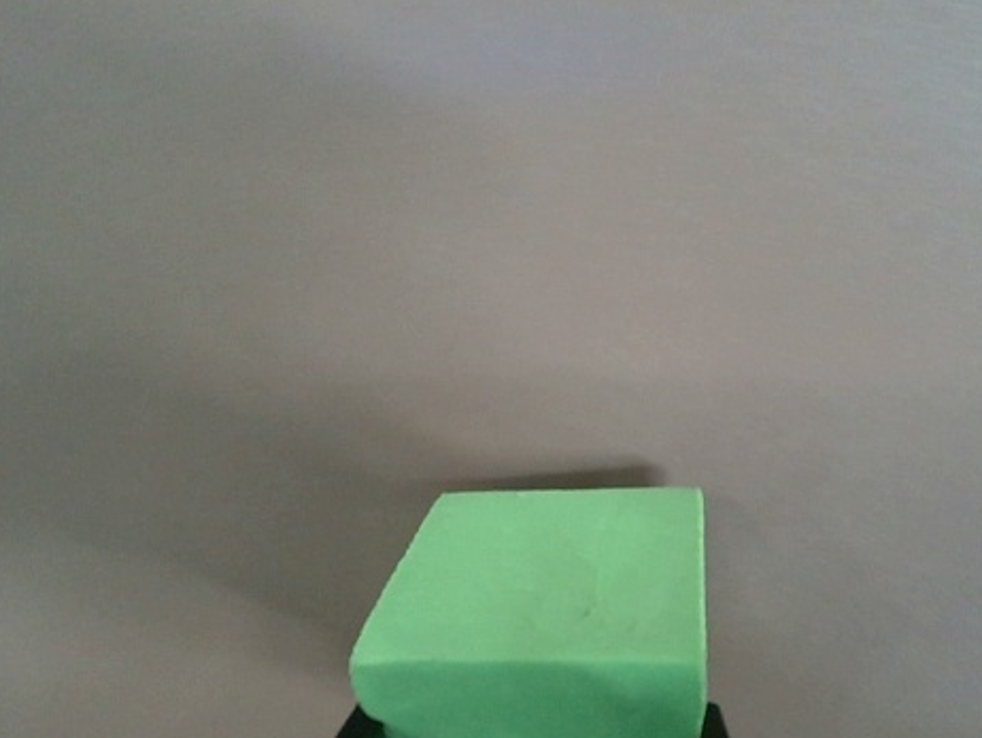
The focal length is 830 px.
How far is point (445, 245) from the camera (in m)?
0.176
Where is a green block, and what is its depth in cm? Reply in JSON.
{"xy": [530, 653], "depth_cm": 12.8}
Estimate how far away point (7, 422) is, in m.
0.198
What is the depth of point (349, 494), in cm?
20.2
